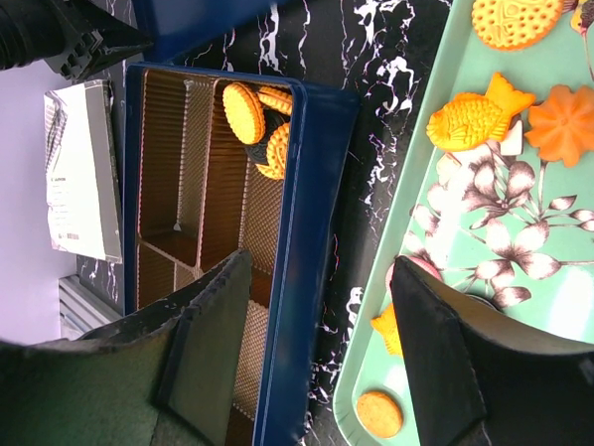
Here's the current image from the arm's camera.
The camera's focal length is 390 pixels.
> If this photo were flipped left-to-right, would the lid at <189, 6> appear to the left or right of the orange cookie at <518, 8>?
Right
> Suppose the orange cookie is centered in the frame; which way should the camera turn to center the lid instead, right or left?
Left
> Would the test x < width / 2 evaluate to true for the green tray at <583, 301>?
No
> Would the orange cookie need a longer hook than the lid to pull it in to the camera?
No
